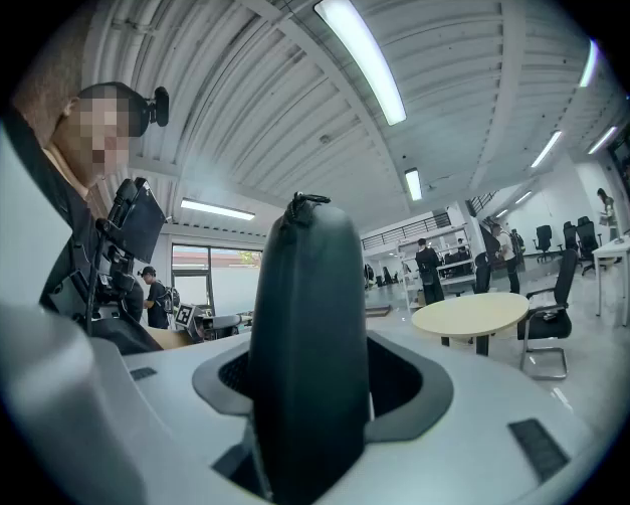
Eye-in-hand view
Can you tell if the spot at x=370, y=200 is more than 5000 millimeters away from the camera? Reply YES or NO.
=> NO
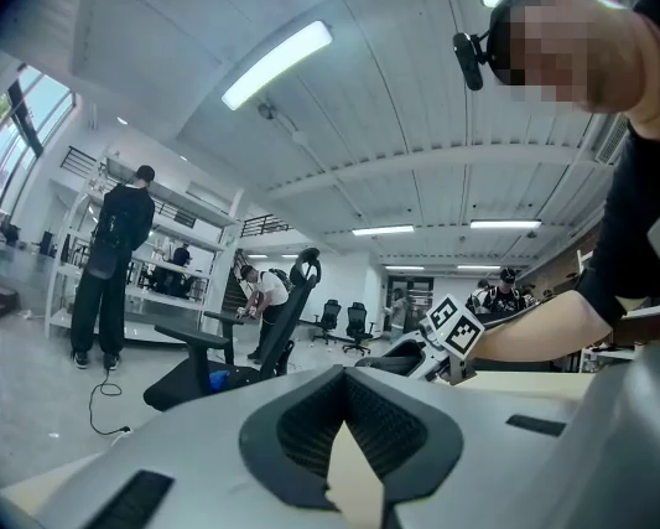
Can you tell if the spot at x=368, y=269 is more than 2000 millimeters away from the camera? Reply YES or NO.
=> YES
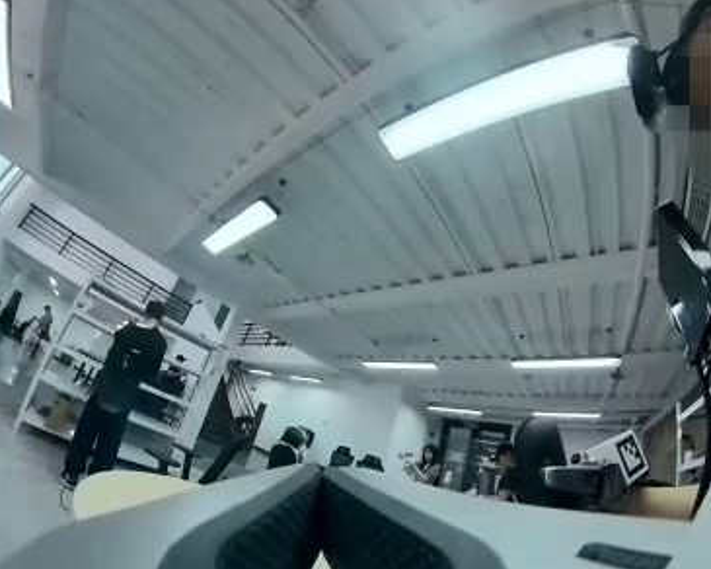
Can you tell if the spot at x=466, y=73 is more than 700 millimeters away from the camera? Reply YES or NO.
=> YES
